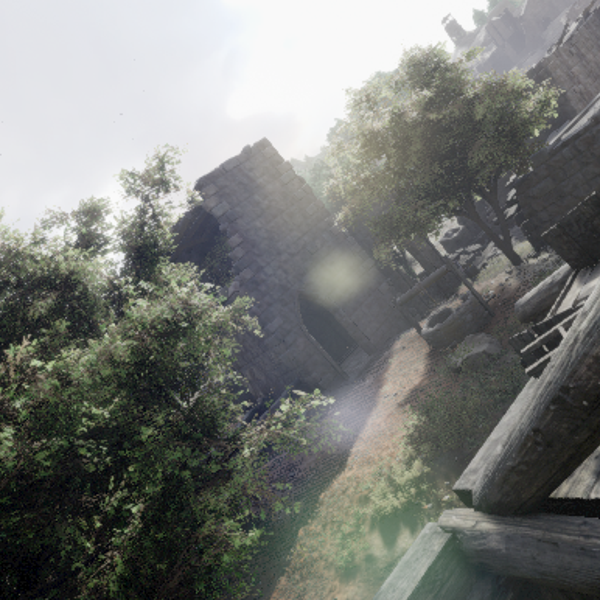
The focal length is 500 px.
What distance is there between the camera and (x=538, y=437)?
2481 millimetres

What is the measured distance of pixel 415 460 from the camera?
8.93 meters

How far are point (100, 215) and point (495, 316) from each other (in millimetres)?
10489

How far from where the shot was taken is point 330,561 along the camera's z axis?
8536mm

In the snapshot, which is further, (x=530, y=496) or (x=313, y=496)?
(x=313, y=496)

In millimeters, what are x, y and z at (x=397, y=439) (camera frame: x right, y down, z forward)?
(2032, 2880, 9896)

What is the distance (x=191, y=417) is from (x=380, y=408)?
9.12 meters

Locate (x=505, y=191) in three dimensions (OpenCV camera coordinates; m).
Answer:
(11.44, -5.88, 26.96)

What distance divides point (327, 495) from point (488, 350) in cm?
494

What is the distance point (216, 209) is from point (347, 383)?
832cm

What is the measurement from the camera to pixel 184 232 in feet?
70.5

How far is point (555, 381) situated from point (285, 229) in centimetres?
1876

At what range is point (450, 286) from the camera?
25.0m

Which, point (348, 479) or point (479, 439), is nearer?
point (479, 439)

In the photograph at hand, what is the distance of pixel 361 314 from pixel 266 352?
4243 mm

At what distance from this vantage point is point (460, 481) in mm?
4039

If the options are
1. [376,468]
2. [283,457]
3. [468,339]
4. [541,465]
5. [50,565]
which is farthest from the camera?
[283,457]

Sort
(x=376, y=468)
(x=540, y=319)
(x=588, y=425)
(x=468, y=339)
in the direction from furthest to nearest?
(x=468, y=339) > (x=376, y=468) > (x=540, y=319) > (x=588, y=425)

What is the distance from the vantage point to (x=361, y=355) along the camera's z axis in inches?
883

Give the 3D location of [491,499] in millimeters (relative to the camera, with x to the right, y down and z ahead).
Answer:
(1318, 1367, 3194)

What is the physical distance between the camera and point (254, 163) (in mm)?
21082

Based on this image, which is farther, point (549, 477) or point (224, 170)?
point (224, 170)

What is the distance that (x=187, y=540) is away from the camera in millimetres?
3778
